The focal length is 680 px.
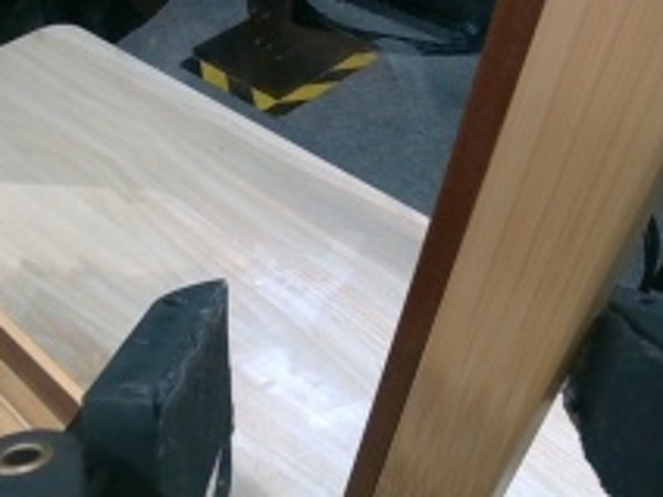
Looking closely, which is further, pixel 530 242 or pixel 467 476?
pixel 467 476

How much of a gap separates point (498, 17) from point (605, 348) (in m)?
0.04

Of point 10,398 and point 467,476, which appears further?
point 10,398

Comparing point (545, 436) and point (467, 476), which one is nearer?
point (467, 476)

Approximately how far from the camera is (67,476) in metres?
0.06

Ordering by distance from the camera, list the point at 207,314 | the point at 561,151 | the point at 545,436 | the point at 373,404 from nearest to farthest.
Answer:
the point at 561,151 → the point at 207,314 → the point at 373,404 → the point at 545,436

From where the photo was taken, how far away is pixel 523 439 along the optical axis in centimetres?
8.8

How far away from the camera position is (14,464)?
64 millimetres

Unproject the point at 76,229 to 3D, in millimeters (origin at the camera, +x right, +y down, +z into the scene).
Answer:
(-67, -5, 180)

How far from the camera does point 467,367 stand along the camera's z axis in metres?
0.10

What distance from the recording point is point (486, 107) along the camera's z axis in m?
0.07

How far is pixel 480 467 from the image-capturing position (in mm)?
100

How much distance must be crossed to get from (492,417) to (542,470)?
0.696 feet

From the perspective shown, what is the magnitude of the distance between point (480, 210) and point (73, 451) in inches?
2.01

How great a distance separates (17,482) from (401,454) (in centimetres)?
6.4

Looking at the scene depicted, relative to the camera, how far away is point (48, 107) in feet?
0.56

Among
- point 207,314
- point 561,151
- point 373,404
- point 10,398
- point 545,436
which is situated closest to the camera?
point 561,151

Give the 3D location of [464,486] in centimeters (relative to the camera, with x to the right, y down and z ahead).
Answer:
(2.1, 3.7, 10.3)

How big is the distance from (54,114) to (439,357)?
120 mm

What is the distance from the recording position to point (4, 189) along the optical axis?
0.648ft

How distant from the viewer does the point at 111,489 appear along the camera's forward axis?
0.228 feet

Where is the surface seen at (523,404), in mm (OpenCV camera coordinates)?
(25, 20, 85)
